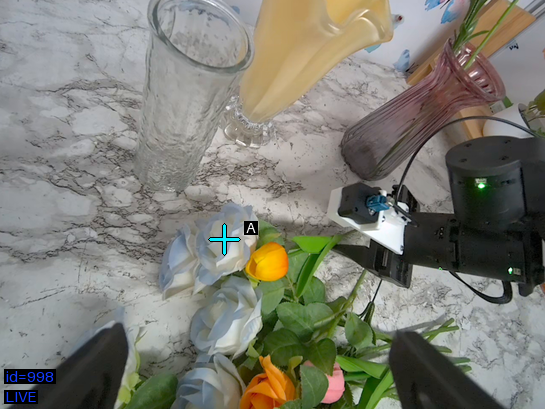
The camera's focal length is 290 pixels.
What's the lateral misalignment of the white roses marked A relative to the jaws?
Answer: 0.028m to the left
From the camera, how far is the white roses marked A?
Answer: 0.251m
